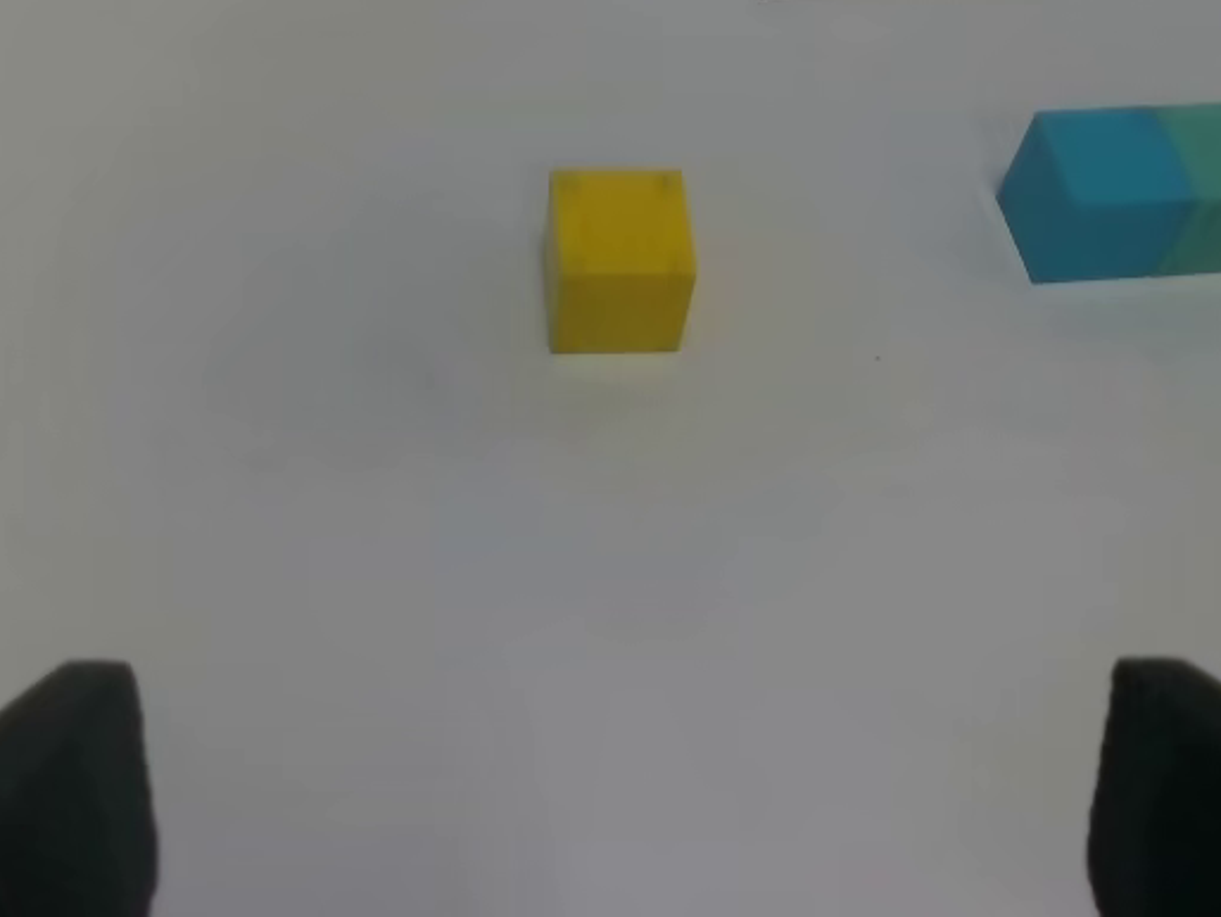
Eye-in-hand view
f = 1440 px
**Question:** Picture this frame reflected across its vertical center line. On which side of the yellow cube near (621, 262), left or right, does the sky-blue cube near (1096, 193) land?
**Answer:** left

**Question:** Turn this picture upside down. Is the sky-blue cube near (1096, 193) then on the right or left of the yellow cube near (621, 262)?
**Answer:** left

